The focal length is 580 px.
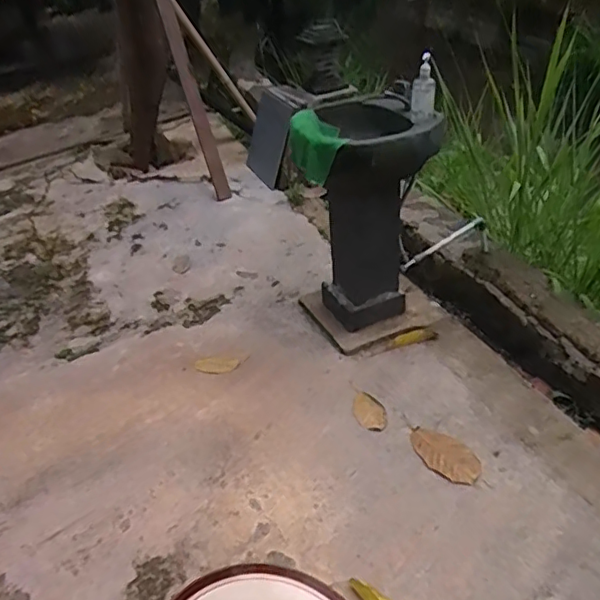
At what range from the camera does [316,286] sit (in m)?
2.458

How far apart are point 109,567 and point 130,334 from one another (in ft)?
3.237

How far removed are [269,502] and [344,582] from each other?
331 mm

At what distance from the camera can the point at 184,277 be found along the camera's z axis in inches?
102.73

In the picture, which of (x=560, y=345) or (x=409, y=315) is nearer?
(x=560, y=345)

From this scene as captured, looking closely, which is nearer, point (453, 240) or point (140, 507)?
point (140, 507)

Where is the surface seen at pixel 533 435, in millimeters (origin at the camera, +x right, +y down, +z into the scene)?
(709, 411, 1752)

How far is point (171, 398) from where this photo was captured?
2001 mm

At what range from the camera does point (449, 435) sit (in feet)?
5.937

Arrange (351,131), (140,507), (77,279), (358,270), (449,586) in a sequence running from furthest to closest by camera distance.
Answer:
(77,279), (358,270), (351,131), (140,507), (449,586)

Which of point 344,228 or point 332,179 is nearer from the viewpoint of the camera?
point 332,179

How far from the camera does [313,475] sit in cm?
175.3

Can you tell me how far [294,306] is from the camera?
2.380 m

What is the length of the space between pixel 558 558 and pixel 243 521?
2.723ft

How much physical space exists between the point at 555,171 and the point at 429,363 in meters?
0.834

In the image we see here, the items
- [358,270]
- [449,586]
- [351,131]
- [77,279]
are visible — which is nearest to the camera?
[449,586]

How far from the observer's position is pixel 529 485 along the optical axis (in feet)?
5.309

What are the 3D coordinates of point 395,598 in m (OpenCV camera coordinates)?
(0.232, 0.725, 1.403)

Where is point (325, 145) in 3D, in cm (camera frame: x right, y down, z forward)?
(7.5, -45.3, 169.3)

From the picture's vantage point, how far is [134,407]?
1999mm

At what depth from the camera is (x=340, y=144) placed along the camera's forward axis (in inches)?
66.70

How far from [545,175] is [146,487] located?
5.673 feet

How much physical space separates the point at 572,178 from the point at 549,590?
138.2 centimetres
